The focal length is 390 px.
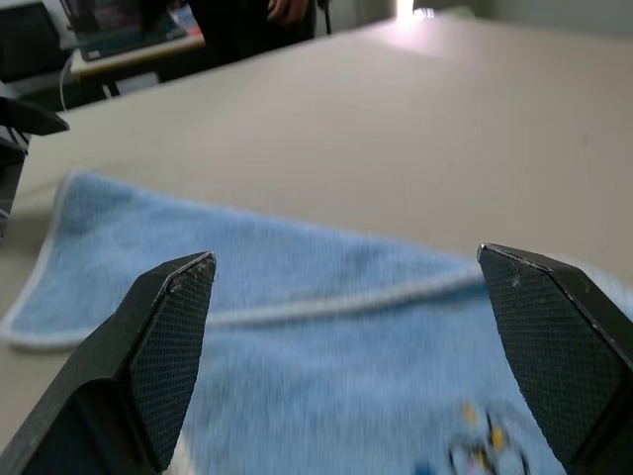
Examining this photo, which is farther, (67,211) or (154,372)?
(67,211)

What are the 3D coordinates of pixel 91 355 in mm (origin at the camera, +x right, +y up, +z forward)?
(-34, -18, 60)

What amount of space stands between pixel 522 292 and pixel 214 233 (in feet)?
0.750

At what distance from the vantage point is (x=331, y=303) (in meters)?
0.211

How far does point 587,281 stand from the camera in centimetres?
7.3

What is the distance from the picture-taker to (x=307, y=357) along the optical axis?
0.187 meters

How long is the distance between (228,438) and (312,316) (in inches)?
2.79

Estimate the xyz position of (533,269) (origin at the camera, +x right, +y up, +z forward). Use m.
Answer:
(0.045, -0.006, 0.079)

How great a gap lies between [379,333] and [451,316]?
0.038m

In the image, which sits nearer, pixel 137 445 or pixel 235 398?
pixel 137 445

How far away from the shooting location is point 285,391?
0.176 m

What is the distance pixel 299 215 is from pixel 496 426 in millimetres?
187

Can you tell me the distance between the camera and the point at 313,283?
0.224 metres

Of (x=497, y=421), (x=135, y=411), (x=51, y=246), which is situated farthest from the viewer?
(x=51, y=246)

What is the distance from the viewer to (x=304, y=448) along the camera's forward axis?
0.158 metres

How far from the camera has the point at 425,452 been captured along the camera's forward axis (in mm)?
150

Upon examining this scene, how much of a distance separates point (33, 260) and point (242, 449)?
0.254 m

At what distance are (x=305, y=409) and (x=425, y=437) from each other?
5.1cm

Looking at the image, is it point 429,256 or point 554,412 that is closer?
point 554,412

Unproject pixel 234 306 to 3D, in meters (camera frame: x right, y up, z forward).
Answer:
(-0.044, -0.039, 0.223)

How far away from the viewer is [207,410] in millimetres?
175

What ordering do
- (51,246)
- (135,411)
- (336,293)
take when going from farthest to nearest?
1. (51,246)
2. (336,293)
3. (135,411)

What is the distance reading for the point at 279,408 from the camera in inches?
6.71
